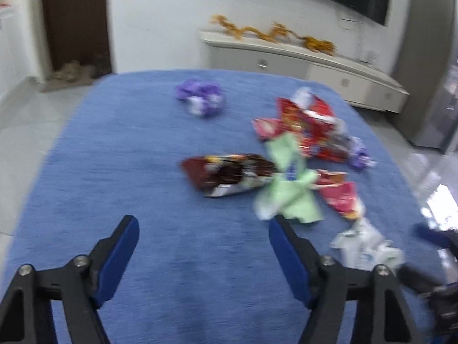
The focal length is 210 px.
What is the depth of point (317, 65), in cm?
108.5
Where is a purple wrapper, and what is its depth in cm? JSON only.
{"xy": [198, 95], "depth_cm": 31.9}
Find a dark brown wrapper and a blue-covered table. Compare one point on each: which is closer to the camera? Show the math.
Dark brown wrapper: at (228, 173), depth ≈ 21.7 cm
Blue-covered table: at (138, 169), depth ≈ 24.4 cm
Compare the depths: 21.7 < 24.4
Answer: dark brown wrapper
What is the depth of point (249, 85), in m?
0.418
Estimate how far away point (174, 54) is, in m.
1.298
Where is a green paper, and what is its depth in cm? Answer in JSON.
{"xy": [286, 190], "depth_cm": 20.4}
